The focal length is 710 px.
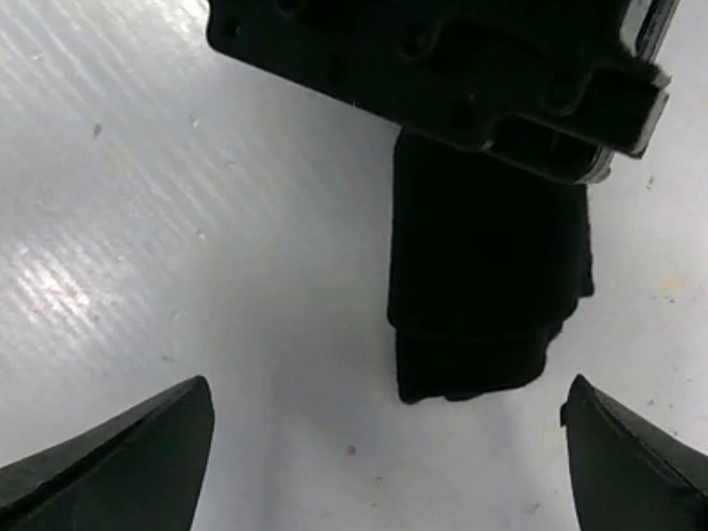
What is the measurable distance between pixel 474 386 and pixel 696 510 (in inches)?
4.37

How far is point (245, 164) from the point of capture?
0.193 meters

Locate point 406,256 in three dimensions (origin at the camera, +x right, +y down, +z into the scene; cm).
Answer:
(1.4, -0.2, 18.9)

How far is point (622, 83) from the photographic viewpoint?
84 mm

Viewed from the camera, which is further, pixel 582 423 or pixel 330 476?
pixel 330 476

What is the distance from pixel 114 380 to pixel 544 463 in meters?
0.124

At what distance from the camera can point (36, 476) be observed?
0.311 ft

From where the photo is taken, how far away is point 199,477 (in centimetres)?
14.3

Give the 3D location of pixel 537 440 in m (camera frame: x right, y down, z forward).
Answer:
(0.054, 0.052, 0.203)

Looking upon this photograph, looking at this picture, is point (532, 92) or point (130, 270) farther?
point (130, 270)

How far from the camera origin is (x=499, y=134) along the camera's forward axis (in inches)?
4.00

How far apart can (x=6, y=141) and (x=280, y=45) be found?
10.9 cm

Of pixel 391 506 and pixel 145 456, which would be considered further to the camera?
pixel 391 506

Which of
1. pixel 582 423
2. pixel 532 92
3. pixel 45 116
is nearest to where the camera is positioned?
pixel 532 92

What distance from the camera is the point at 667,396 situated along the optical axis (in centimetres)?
20.6

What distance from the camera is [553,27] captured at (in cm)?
8.3

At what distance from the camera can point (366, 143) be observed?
0.196 metres

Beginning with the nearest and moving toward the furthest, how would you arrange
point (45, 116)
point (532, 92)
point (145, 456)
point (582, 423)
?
point (532, 92), point (145, 456), point (582, 423), point (45, 116)

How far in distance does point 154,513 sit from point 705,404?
168 mm

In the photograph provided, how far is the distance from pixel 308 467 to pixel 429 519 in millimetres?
39

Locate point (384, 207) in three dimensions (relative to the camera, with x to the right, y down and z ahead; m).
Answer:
(0.009, -0.016, 0.197)

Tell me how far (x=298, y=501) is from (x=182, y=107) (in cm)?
11.1

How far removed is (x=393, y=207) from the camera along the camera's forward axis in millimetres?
195
